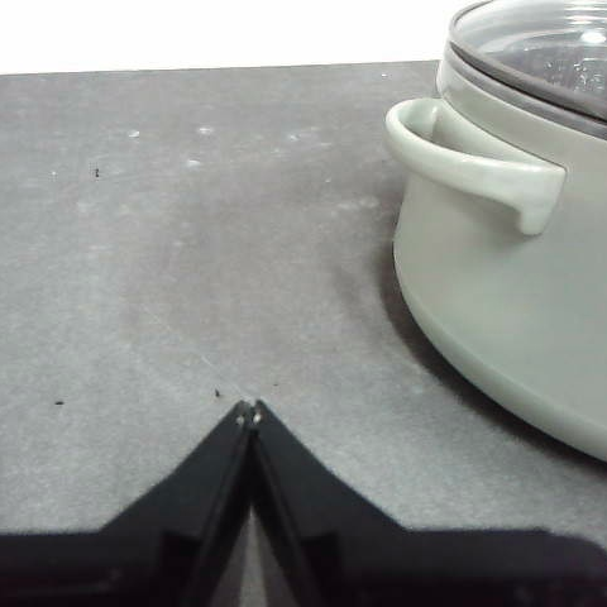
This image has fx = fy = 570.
[request] Robot, how far forward along the approach axis is the pot @ column 520, row 237 from your fingertips in millimeters? Digits only.
[reply] 82
[request] Up or down, in the image from the gripper's camera, to point the fingers at the lid @ column 573, row 53?
[reply] up
[request] Please report the distance between the lens and the lid @ column 573, row 53. Use millimeters. Digits only.
[reply] 316
[request] Do we move right or left to line up with the pot @ column 520, row 237?
[reply] right
[request] What's the lateral misalignment of the lid @ column 573, row 53 relative to the jaws in millimeters?
[reply] 177 to the right
[request] For the tool to point directly at the pot @ column 520, row 237, does it move up or down in the camera picture?
[reply] up
